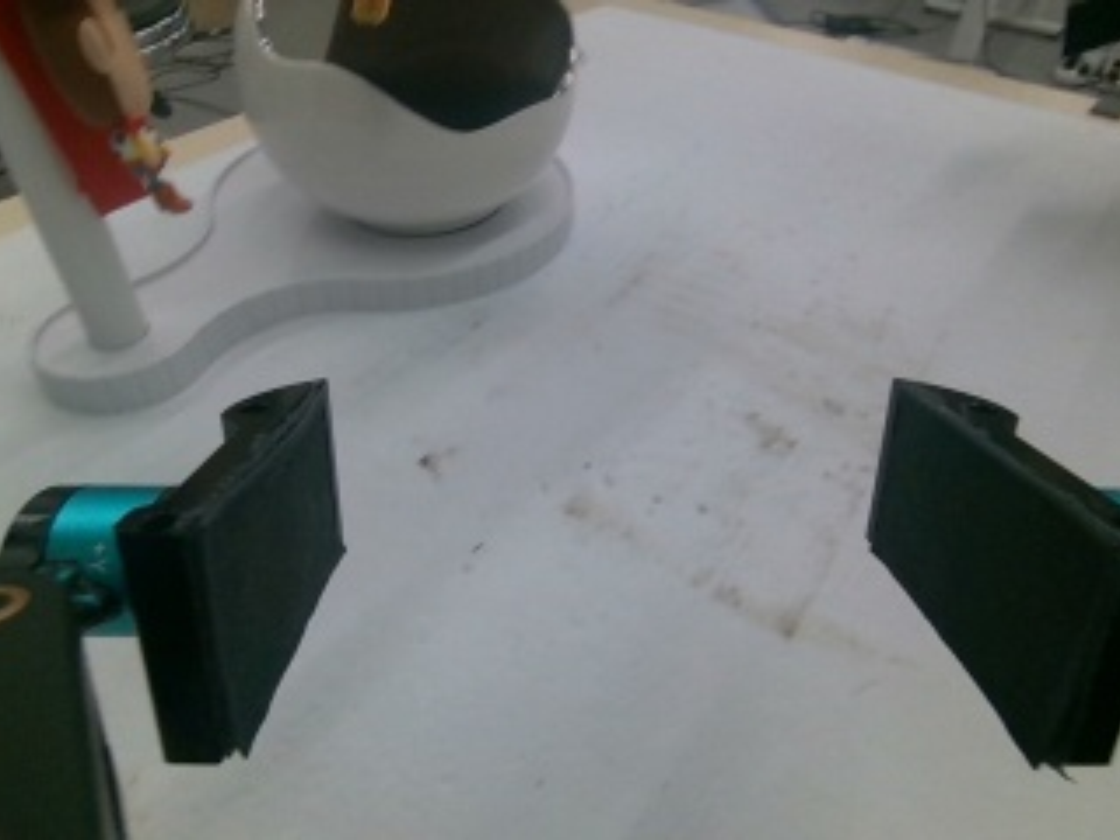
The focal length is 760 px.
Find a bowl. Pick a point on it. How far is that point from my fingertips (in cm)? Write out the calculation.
Where the fingertips would meet: pixel (604, 470), depth ≈ 11.4 cm
Bowl: pixel (400, 148), depth ≈ 27.4 cm
Forward = object depth - fingertip depth = 27.4 - 11.4 = 16.0 cm
Right of the fingertips ≈ -6.0 cm
Down from the fingertips ≈ -10.6 cm
Straight-line distance = sqrt(forward^2 + right^2 + down^2) = sqrt(16.0^2 + (-6.0)^2 + (-10.6)^2) = 20.1 cm
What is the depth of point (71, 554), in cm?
7.8
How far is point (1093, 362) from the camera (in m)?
0.302
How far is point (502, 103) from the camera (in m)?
0.273
